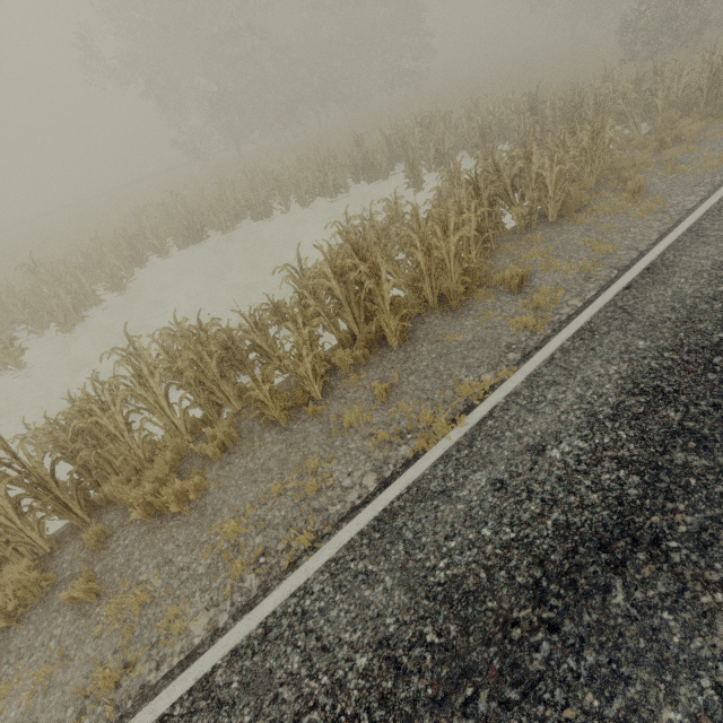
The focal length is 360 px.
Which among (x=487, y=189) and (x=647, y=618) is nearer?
(x=647, y=618)

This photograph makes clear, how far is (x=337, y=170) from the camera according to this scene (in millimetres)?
16094

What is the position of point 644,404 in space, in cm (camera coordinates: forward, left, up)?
(420, -329, -51)

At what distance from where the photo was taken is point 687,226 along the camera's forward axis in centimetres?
690

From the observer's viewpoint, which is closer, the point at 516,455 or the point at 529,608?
the point at 529,608

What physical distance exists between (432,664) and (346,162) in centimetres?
1998

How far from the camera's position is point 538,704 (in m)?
2.59

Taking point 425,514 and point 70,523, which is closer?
point 425,514

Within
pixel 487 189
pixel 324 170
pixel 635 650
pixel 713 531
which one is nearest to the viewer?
pixel 635 650

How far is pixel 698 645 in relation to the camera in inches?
102

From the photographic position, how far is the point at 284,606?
3.61 m

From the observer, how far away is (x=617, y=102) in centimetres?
1309

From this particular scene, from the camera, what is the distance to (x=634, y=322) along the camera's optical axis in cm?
529

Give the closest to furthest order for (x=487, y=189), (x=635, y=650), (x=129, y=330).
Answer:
(x=635, y=650) → (x=487, y=189) → (x=129, y=330)

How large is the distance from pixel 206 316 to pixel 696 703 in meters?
12.3

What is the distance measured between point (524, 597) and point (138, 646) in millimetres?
3955

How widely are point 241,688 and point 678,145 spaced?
15557 millimetres

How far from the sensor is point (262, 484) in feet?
16.1

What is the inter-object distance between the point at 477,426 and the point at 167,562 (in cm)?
423

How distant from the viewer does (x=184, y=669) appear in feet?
11.3
